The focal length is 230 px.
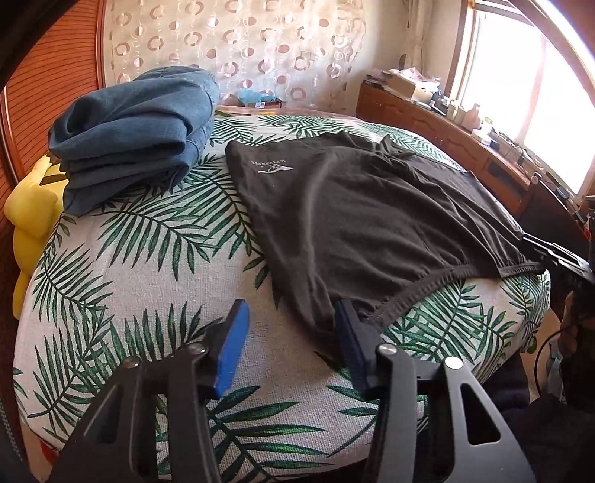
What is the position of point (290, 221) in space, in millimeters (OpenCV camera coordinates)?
(-1, -22, 169)

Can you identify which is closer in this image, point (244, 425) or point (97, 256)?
point (244, 425)

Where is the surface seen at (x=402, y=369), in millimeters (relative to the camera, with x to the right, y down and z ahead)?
(36, 39, 62)

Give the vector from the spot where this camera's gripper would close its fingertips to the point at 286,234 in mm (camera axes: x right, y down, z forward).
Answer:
(-3, -46, 30)

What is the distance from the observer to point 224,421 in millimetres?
84

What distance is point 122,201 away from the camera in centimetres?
18.1

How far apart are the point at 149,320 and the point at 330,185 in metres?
0.184

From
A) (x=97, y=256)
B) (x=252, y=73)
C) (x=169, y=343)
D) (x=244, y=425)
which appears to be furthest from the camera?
(x=252, y=73)

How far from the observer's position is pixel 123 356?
0.312 feet

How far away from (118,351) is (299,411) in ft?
0.350

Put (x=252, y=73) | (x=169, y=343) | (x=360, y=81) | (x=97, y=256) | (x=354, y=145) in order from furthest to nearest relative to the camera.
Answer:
(x=360, y=81) > (x=252, y=73) > (x=354, y=145) > (x=97, y=256) > (x=169, y=343)

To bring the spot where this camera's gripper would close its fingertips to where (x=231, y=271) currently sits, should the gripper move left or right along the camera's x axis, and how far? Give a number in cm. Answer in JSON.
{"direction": "left", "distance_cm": 3.9}

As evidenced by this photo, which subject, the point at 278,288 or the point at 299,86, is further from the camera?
the point at 299,86

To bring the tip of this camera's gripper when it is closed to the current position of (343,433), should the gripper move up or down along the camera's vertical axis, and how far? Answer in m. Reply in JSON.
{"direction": "down", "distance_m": 0.055}

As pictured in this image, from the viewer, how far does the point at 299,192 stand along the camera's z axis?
0.625 feet

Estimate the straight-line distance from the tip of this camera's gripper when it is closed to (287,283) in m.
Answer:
0.016

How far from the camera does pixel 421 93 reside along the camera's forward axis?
4.200ft

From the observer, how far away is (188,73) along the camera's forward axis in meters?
0.170

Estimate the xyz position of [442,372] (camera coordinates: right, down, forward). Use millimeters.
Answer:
(53, 43, 60)

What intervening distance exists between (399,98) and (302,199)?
187.9cm

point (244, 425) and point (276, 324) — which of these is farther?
point (276, 324)

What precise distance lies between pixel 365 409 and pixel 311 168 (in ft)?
0.680

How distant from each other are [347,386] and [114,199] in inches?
10.27

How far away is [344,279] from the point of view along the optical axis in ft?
0.475

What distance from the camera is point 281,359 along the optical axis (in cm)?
11.1

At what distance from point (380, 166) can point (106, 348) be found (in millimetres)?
304

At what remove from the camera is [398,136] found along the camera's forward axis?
41.0cm
